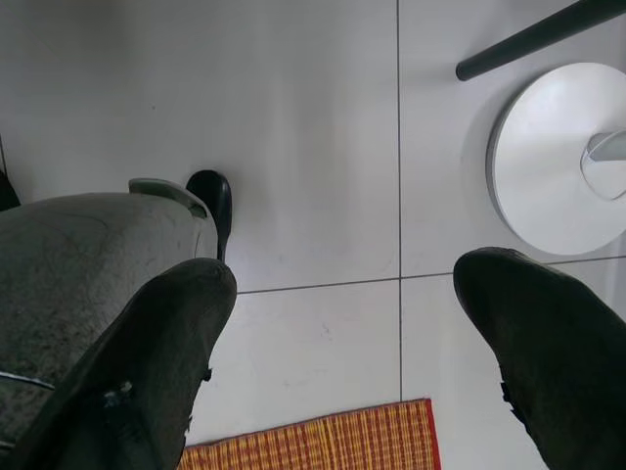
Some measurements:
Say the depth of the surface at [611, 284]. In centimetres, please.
Around 69.2 cm.

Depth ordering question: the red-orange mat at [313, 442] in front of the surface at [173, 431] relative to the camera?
No

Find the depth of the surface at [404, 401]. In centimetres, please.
That's 69.1 cm.

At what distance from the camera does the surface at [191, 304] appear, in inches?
Roughly 3.0 in from the viewpoint.

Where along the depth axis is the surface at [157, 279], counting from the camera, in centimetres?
Approximately 8.4 cm.

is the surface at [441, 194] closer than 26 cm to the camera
No

